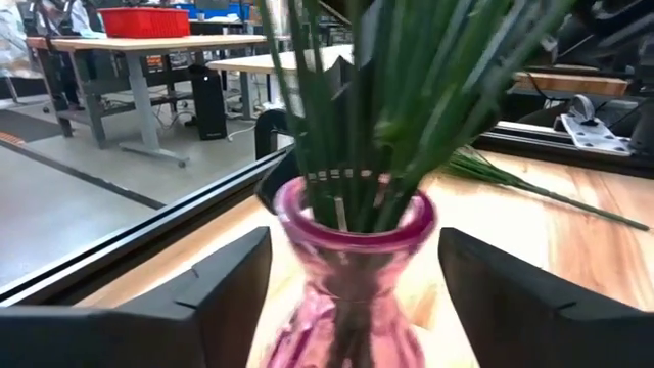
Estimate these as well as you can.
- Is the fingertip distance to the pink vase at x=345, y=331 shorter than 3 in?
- yes
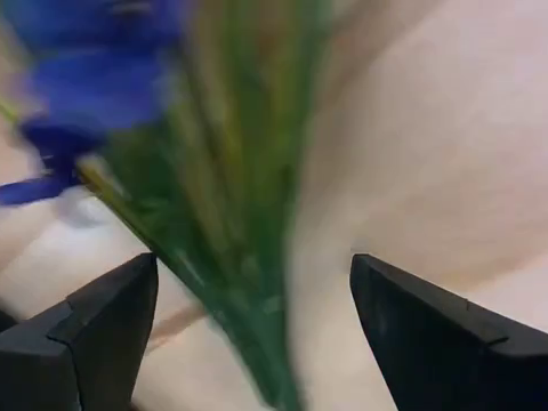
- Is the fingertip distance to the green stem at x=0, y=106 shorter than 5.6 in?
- yes
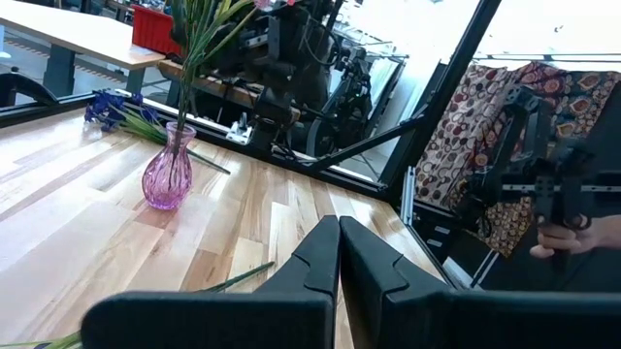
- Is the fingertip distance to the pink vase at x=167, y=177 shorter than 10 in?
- no
